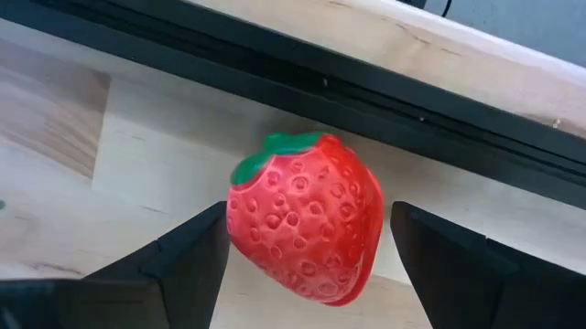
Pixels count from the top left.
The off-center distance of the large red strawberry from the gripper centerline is 0.7 cm to the left.
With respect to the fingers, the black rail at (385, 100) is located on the right.
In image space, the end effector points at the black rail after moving up.
